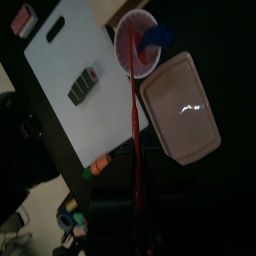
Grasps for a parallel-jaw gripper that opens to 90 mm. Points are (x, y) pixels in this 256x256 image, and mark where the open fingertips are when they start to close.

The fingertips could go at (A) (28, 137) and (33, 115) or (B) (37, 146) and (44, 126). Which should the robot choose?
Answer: A

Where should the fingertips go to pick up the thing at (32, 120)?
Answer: [[28, 115], [36, 137]]

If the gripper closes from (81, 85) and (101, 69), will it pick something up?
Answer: No

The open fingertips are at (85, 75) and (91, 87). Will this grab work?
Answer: No

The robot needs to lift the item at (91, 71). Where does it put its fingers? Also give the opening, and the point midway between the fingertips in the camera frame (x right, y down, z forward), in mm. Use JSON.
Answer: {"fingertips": [[76, 74], [91, 99]], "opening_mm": 72, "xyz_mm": [-137, -95, 477]}

